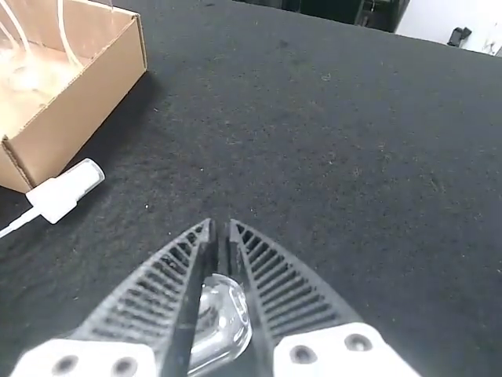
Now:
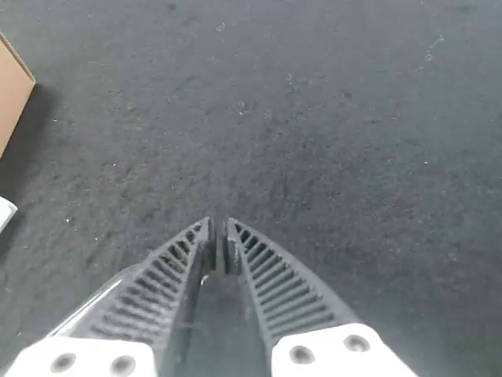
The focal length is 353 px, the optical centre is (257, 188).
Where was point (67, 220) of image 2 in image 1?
[146, 206]
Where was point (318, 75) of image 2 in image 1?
[409, 150]
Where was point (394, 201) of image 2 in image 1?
[458, 296]
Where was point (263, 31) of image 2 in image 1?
[365, 93]
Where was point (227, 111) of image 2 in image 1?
[315, 155]
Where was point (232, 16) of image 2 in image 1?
[339, 70]
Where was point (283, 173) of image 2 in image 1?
[357, 232]
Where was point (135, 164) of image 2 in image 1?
[220, 175]
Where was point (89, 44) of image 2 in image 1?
[203, 52]
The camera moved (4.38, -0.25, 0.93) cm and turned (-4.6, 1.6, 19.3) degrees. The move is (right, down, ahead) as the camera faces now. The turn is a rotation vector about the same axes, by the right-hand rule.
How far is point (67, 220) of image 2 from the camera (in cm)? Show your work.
Same point in image 1: (146, 206)
Lens distortion: small
With the camera's turn undone = (146, 206) rotated by (4.6, -1.6, -19.3) degrees = (143, 216)
Disparity in x = 143 - 67 = 76 px
Pixels from centre = 143 - 257 = -114 px
Depth = (focal length * move right - pixels from centre * move ahead) / disparity = (353 * 4.38 - (-114) * 0.93) / 76 = (1546.14 - (-106.02)) / 76 = 1652.16 / 76 = 21.7 cm
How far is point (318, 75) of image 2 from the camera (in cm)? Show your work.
Same point in image 1: (409, 150)
Lens distortion: small
With the camera's turn undone = (409, 150) rotated by (4.6, -1.6, -19.3) degrees = (374, 75)
Disparity in x = 374 - 318 = 56 px
Pixels from centre = 374 - 257 = 117 px
Depth = (focal length * move right - pixels from centre * move ahead) / disparity = (353 * 4.38 - 117 * 0.93) / 56 = (1546.14 - 108.81) / 56 = 1437.33 / 56 = 25.7 cm
